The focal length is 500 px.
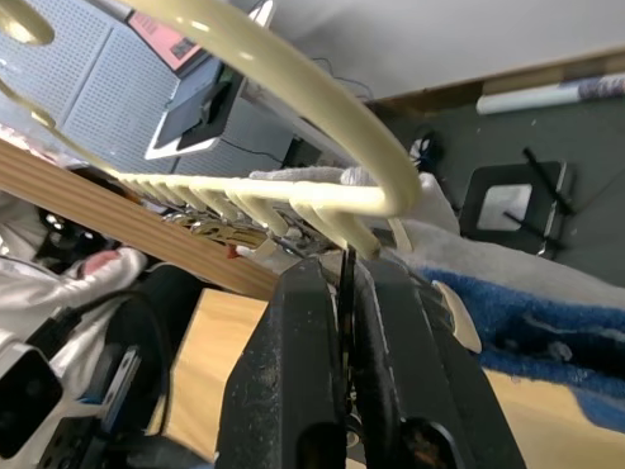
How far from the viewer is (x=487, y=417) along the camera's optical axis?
63 millimetres

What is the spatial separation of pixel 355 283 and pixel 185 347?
767mm

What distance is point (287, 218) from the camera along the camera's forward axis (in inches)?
4.80

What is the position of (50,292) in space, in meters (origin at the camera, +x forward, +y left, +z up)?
(0.987, 0.535, -0.118)

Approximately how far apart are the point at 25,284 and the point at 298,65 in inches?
42.71

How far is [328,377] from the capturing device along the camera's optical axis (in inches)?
2.49

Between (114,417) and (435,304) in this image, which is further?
(114,417)

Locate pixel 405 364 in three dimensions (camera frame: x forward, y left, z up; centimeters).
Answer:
(6.5, -1.2, -1.7)

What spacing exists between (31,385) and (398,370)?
23.6 cm

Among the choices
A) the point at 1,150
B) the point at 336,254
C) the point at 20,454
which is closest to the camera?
the point at 336,254

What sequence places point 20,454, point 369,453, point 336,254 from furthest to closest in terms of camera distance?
point 20,454, point 336,254, point 369,453

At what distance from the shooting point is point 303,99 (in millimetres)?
64

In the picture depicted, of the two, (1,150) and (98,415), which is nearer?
(98,415)

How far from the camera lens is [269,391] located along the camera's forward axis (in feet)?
0.204

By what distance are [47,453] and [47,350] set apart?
50 mm

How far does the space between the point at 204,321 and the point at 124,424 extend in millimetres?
529

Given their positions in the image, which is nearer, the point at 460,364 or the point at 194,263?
the point at 460,364

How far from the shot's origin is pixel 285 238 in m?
0.118

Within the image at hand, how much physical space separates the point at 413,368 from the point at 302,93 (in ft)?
0.125

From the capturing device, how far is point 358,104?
6.6cm

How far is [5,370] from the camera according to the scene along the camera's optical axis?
0.231 meters

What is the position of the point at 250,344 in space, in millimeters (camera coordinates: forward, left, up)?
(72, 9, -16)

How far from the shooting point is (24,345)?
0.804 ft
